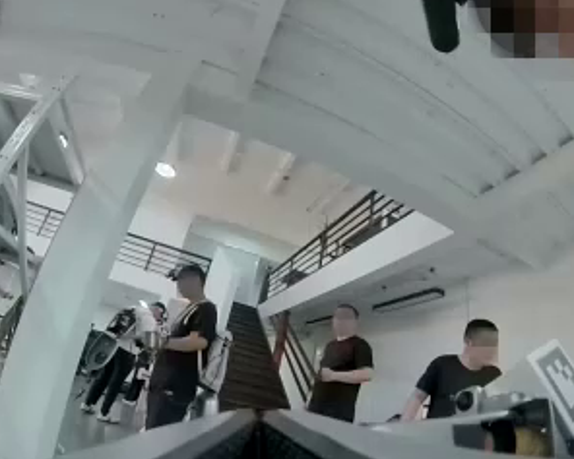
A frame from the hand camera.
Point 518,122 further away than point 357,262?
No
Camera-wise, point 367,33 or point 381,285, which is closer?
Point 367,33
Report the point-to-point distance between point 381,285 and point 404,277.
0.44 m
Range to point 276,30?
1.46 m
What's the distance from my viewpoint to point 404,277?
3.89 m
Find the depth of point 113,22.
1.42 m
